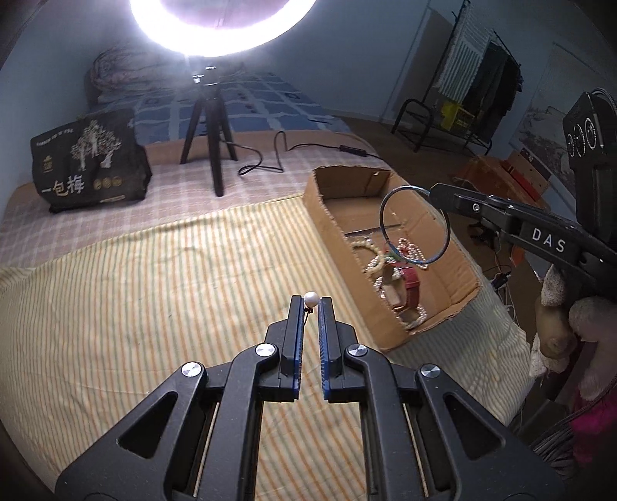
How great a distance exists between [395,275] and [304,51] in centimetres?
167.8

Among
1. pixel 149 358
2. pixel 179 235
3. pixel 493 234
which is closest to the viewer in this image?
pixel 149 358

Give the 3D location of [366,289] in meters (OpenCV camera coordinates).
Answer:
(0.061, 0.049, 0.242)

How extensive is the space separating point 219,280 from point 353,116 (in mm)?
2037

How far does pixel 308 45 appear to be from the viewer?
1.23m

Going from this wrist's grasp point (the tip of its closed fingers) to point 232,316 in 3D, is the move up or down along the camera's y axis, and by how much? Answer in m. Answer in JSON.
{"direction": "down", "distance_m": 0.043}

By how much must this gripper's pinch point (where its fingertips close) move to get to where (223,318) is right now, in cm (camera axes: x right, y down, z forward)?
(-9.0, 4.5, 10.0)

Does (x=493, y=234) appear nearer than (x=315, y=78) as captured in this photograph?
Yes

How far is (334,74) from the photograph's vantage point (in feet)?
4.89

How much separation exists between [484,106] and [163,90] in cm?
246.2

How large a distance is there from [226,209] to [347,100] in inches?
73.37

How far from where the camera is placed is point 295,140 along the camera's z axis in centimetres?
53.3

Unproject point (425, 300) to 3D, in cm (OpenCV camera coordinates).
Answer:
(16.5, 8.1, 30.0)

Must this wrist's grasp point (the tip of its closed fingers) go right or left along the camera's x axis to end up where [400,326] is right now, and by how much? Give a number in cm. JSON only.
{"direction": "right", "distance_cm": 8.7}

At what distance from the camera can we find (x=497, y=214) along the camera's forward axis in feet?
0.34

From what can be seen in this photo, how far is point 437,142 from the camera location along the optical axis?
2.07 metres

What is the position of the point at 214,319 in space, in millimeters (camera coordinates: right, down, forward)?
(-100, 80, 227)

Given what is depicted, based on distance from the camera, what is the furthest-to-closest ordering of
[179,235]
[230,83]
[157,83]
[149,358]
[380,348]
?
[230,83] → [157,83] → [179,235] → [380,348] → [149,358]

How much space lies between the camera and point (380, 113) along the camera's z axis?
1.92 metres

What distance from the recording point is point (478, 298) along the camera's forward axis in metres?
0.34

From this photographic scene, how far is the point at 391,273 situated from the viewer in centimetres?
28.7

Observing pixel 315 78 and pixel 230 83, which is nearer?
pixel 230 83

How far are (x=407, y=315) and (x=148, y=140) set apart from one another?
2.070 ft

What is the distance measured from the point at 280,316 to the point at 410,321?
162 mm

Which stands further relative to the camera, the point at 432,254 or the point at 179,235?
the point at 432,254

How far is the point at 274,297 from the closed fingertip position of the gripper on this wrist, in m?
0.14

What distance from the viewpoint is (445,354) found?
254 millimetres
